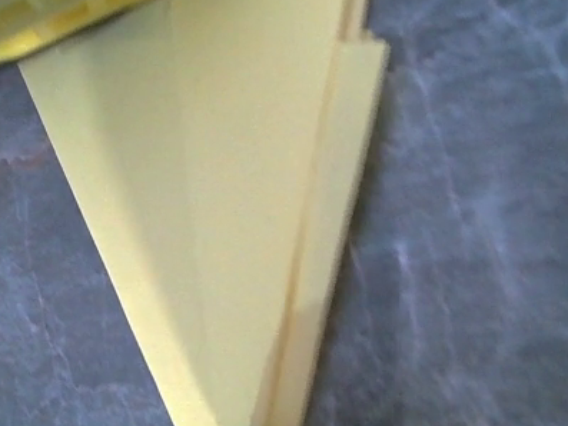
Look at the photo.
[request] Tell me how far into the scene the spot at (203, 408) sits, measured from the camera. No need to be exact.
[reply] ~99 millimeters
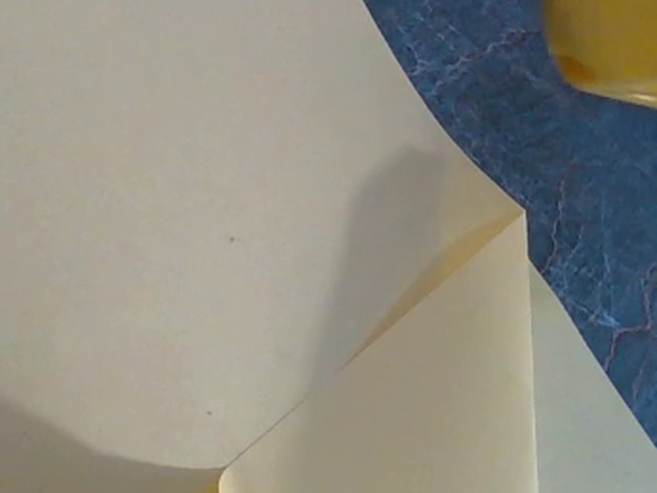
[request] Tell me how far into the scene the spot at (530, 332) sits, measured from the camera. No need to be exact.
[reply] ~131 millimeters
